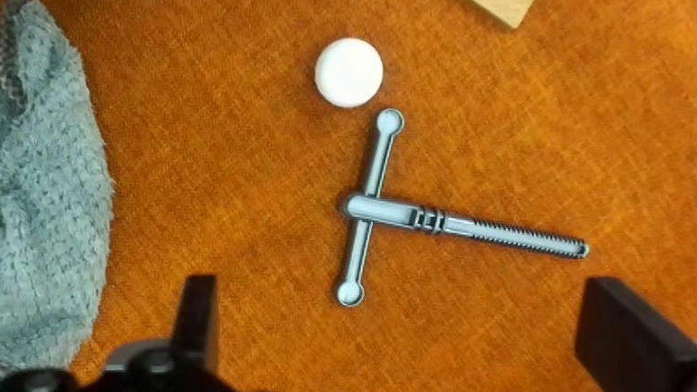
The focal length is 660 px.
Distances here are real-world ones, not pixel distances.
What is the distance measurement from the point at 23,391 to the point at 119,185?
0.282m

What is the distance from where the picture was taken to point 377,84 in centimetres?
37.3

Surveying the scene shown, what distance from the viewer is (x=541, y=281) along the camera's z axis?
0.421m

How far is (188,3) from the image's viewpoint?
14.66 inches

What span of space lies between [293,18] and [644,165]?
234 millimetres

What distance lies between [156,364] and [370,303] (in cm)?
29.5

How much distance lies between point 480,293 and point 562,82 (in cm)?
13.7

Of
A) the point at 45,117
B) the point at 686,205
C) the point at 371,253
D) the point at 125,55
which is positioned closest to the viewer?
the point at 45,117

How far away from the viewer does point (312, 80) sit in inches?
15.26

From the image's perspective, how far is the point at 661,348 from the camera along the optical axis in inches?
5.26

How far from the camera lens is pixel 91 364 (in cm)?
36.2

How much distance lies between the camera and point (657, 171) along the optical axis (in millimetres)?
435

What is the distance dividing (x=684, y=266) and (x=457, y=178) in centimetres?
16.0

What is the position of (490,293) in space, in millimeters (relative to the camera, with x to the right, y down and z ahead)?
(85, 60, 414)

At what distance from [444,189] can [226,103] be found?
0.139 meters

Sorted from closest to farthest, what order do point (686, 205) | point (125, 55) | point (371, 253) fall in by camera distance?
1. point (125, 55)
2. point (371, 253)
3. point (686, 205)

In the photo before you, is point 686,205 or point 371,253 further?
point 686,205

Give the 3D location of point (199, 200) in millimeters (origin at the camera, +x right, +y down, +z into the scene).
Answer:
(-86, 3, 376)

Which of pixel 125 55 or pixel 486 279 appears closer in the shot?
pixel 125 55

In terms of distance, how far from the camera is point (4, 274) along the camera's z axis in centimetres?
31.9

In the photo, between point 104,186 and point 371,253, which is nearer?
point 104,186

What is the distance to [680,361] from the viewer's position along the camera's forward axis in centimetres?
13.1

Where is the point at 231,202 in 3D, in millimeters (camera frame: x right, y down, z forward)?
(-68, 4, 380)
